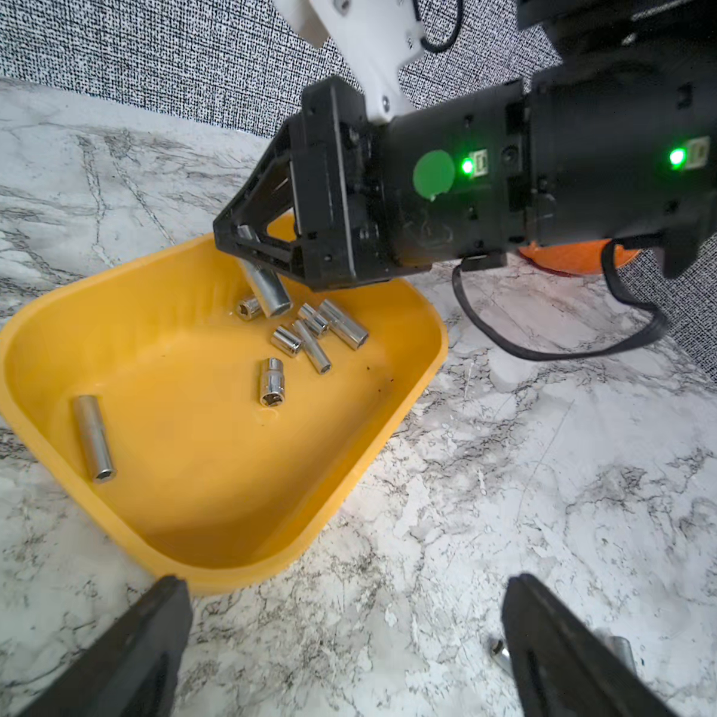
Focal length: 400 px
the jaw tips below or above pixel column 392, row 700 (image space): Above.
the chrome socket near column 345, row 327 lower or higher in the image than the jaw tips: Higher.
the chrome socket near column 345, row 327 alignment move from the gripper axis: Right by 5 millimeters, down by 29 millimeters.
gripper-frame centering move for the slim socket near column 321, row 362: Left by 12 millimeters, down by 40 millimeters.
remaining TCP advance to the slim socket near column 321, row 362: 193 millimeters.
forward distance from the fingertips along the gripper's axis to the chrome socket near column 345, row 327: 226 millimeters.
